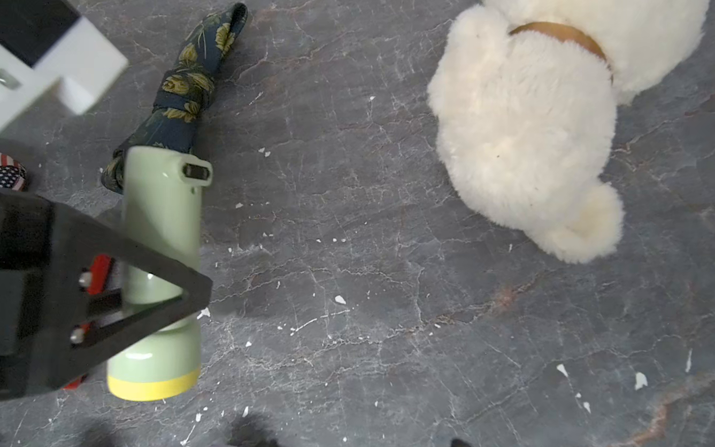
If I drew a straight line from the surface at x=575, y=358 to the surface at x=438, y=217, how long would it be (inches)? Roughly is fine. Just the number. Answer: 5
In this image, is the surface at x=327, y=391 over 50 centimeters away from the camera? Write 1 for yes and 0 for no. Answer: 0
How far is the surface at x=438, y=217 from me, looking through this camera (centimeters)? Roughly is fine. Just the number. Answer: 28
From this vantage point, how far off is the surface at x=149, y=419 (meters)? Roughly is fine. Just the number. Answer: 0.26
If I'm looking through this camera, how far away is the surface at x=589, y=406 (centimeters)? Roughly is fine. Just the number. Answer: 22
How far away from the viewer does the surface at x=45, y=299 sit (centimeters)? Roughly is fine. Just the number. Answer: 13
